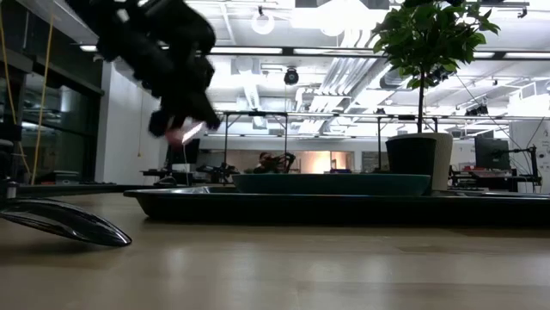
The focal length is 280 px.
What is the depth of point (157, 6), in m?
0.45
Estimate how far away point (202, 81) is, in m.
0.44
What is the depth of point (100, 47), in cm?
42.2
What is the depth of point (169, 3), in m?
0.45
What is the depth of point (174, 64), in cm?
42.7
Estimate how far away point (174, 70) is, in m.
0.42
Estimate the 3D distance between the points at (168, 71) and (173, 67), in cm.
1.3
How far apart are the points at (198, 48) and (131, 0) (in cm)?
13.7
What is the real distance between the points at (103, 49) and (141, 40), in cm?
5.9
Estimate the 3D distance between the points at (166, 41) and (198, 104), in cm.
14.8
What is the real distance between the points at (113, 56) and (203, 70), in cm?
14.0
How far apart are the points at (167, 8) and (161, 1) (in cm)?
2.8
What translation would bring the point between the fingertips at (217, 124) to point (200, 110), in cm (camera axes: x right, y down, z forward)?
-2.2, -1.9, -1.7
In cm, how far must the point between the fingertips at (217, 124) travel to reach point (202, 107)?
3.5
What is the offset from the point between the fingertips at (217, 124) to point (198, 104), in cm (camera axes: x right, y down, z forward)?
-2.4, -2.7, -1.9
